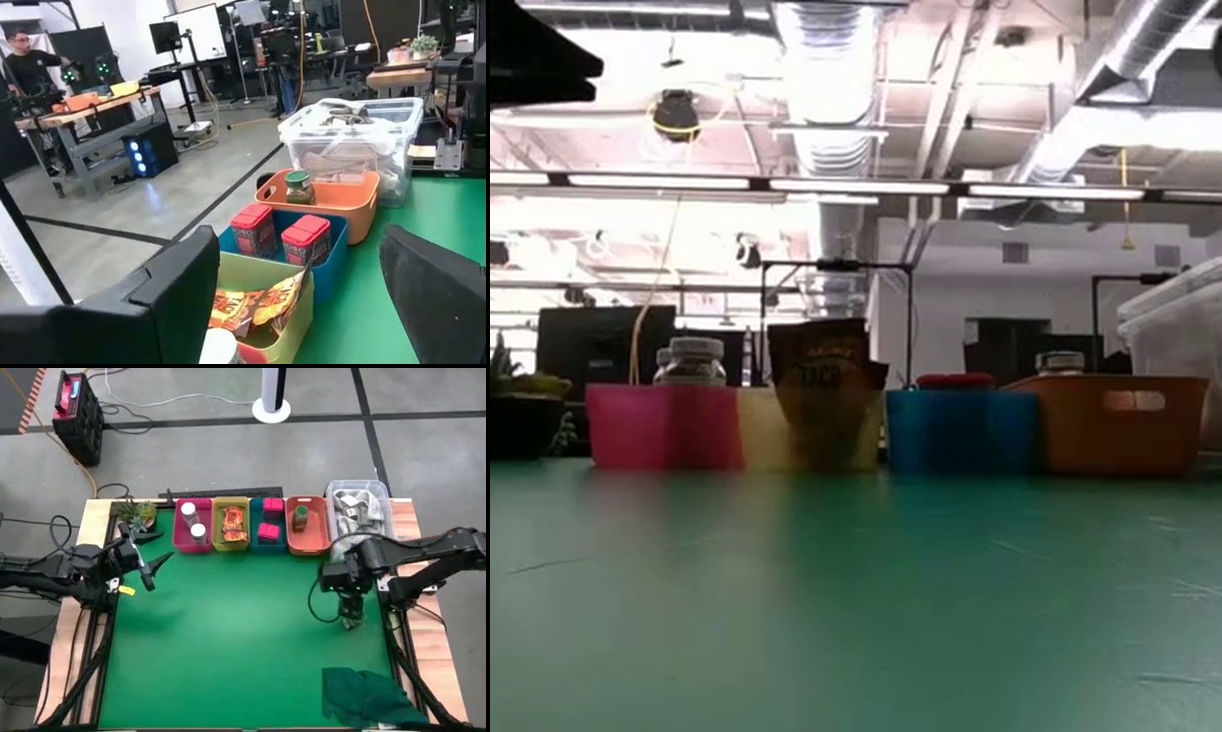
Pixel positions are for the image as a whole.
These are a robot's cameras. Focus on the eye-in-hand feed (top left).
| TCP lateral offset to the pink boxes at pixel column 308, row 241 | 0.042 m to the right |
| L/R of the orange-brown packet at pixel column 257, row 303 w.r.t. gripper | Left |
| fingertips to the yellow bin at pixel column 275, row 324 along approach axis | 0.194 m |
